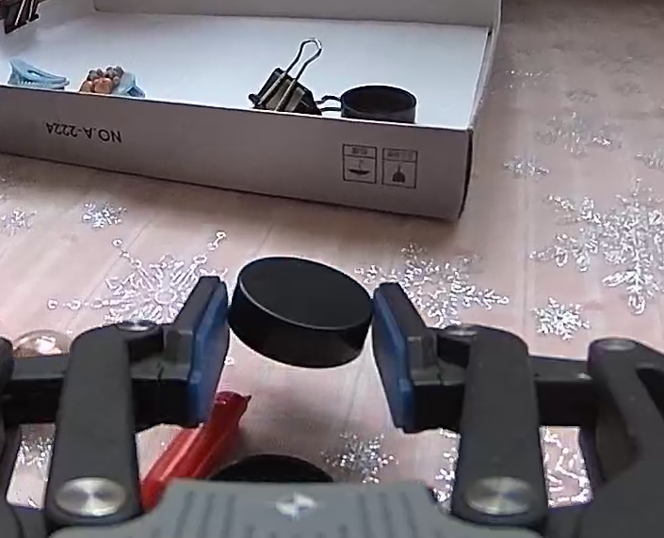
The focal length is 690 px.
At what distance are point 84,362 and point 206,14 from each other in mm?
414

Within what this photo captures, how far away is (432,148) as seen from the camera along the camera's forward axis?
9.05 inches

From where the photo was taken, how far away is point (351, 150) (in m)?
0.238

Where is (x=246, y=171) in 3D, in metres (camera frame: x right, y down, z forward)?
(-0.032, -0.036, 0.256)

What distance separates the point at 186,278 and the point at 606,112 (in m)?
0.219

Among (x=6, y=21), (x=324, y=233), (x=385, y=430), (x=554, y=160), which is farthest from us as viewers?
(x=6, y=21)

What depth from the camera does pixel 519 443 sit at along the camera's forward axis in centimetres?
7.1

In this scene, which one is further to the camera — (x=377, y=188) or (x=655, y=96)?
(x=655, y=96)

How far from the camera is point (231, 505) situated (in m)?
0.060

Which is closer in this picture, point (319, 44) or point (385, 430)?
point (385, 430)

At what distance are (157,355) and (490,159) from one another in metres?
0.212

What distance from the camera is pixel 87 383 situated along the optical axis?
0.262ft

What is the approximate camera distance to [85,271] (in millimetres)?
224

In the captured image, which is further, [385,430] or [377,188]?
[377,188]

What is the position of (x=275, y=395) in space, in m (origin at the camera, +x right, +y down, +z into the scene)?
(-0.015, 0.034, 0.185)

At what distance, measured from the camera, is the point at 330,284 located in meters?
0.151

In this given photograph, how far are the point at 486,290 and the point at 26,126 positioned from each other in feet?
0.646

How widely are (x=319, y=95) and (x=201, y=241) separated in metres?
0.129

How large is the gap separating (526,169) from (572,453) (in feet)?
0.470

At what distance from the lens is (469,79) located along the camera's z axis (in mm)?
350

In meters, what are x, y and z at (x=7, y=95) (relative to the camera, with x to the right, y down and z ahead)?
(-0.137, -0.069, 0.267)

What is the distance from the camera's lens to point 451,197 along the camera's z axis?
0.239 meters

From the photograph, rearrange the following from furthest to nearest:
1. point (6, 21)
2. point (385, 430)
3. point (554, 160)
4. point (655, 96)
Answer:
point (6, 21), point (655, 96), point (554, 160), point (385, 430)
